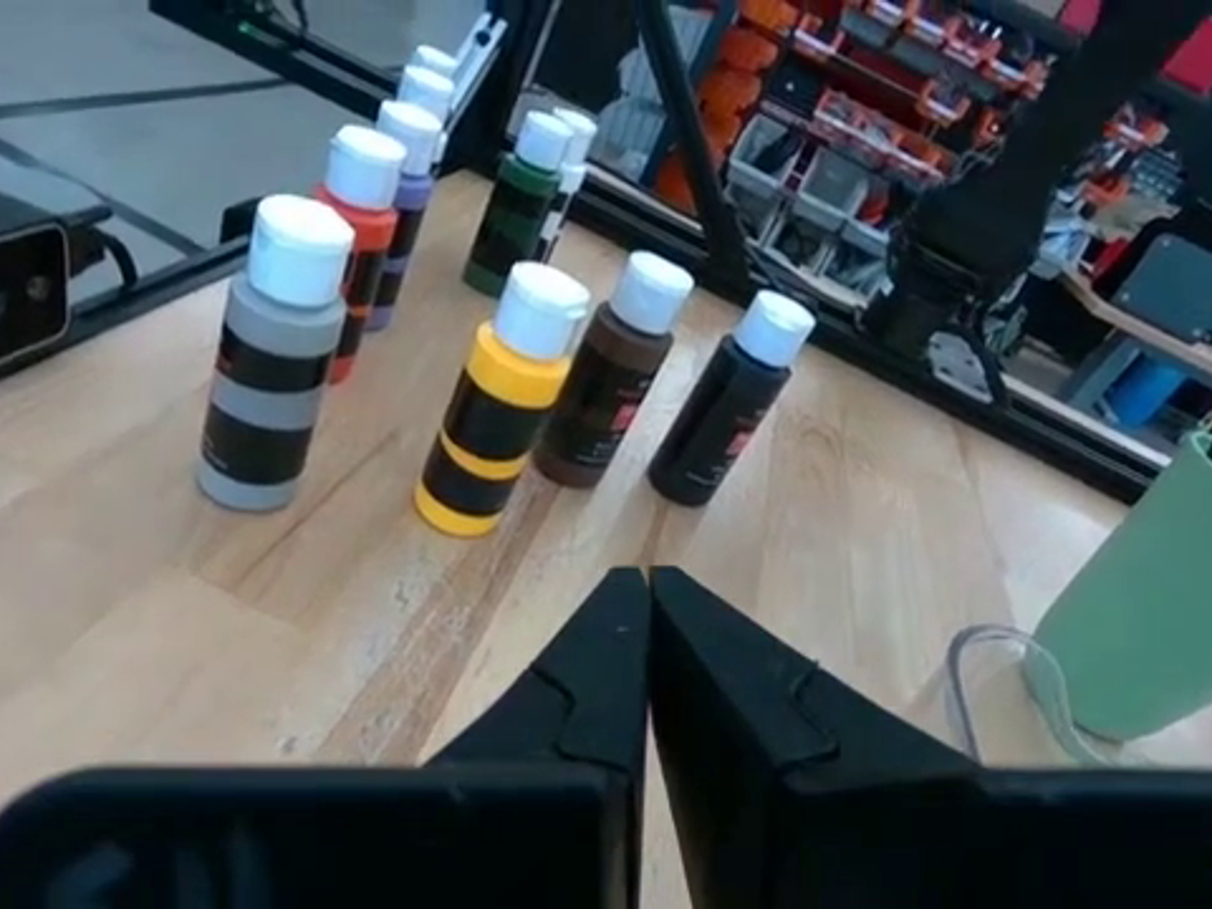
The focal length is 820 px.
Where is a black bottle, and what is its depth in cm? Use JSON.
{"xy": [730, 400], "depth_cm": 34.8}
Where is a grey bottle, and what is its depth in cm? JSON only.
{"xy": [271, 359], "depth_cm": 23.6}
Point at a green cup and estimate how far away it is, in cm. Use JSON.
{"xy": [1190, 594], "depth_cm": 31.6}
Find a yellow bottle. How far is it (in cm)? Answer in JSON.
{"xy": [496, 402], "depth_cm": 26.8}
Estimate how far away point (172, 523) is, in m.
0.255
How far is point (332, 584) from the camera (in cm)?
26.0
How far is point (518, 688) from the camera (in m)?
0.071
